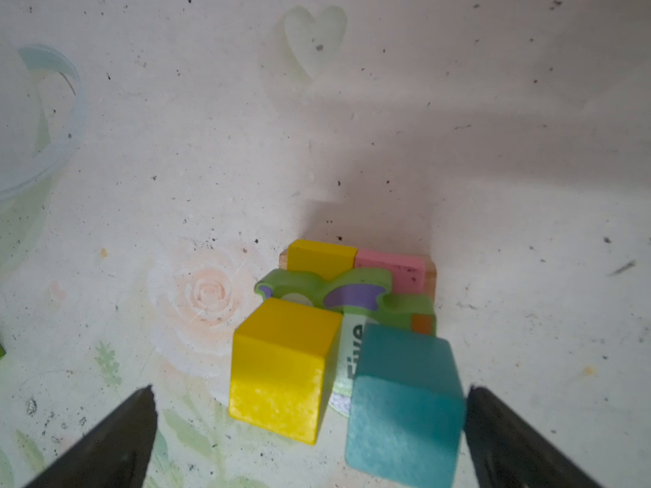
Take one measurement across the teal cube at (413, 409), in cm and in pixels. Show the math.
Actual size ≈ 3.0 cm
Edge pixels: (351, 397), (464, 420)
Size in pixels = √((464 − 351)² + (420 − 397)²) = 115 px
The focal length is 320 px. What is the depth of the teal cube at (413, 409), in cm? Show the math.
Depth = focal length × actual size / size in pixels = 320 × 3.0 / 115 = 8.3 cm
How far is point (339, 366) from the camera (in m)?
0.122
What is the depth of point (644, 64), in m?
0.133
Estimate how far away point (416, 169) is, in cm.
16.3
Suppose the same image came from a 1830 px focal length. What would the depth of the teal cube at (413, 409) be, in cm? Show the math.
Depth = focal length × actual size / size in pixels = 1830 × 3.0 / 115 = 47.7 cm
